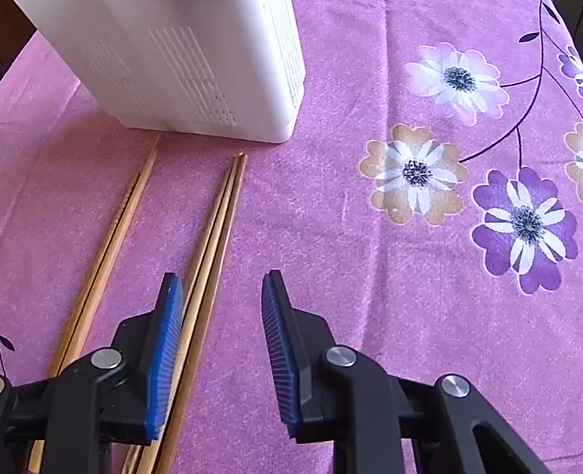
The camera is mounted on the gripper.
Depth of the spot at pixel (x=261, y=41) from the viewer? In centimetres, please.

About 15.3 cm

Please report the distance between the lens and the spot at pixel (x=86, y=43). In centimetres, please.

About 16.6 cm

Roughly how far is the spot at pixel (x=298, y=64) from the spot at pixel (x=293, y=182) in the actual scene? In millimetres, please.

About 69 mm

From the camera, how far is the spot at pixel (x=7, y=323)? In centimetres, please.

About 20.8 cm

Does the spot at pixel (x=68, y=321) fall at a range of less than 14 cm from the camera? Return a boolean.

False

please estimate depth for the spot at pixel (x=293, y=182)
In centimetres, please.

About 21.9 cm

